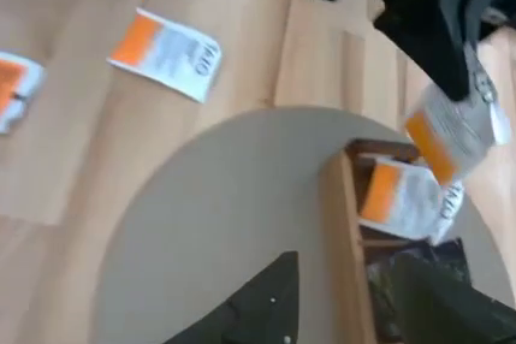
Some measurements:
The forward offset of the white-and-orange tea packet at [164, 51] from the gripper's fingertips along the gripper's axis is 270 millimetres.
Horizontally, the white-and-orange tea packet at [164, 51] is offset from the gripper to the left.
